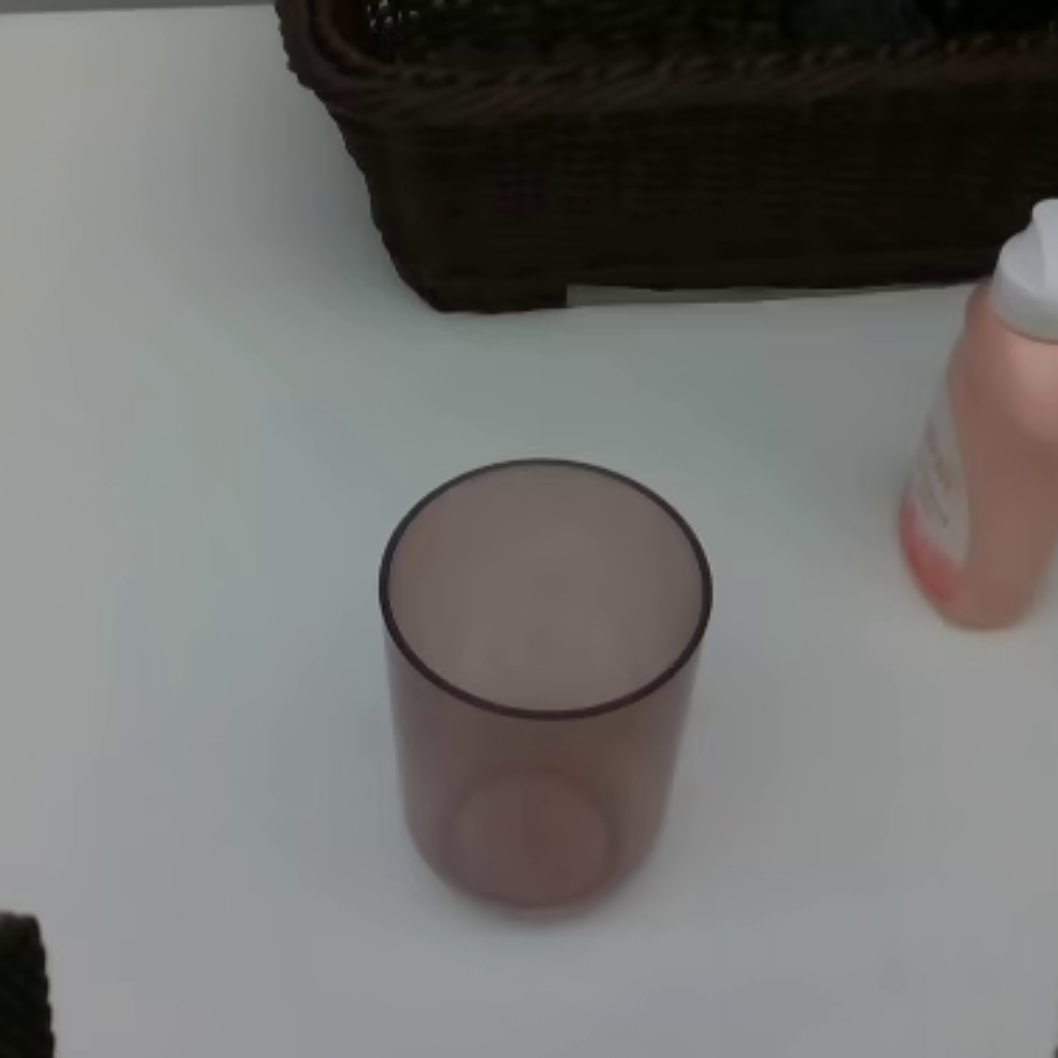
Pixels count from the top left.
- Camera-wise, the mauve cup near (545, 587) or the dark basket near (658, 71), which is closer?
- The mauve cup
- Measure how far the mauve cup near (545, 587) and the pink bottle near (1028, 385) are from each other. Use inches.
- Approximately 5 inches
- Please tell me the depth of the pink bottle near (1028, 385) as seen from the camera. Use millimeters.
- Approximately 413 millimeters
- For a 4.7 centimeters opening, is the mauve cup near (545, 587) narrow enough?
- No
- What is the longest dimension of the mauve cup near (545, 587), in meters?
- Approximately 0.10 meters
